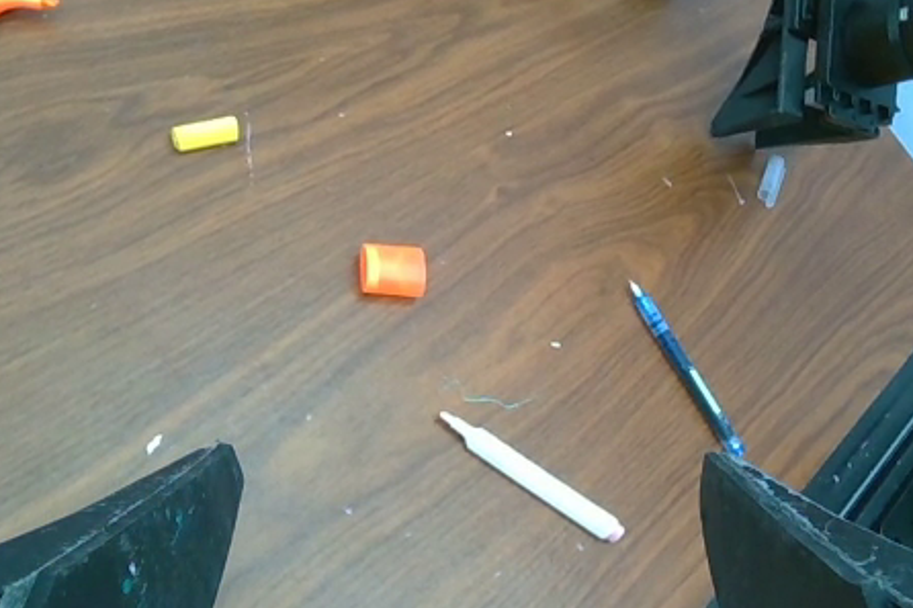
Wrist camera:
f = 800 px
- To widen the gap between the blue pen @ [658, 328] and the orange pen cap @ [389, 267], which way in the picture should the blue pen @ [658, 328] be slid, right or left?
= right
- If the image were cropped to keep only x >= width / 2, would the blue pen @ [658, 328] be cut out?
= no
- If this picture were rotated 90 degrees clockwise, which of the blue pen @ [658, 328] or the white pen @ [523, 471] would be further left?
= the white pen
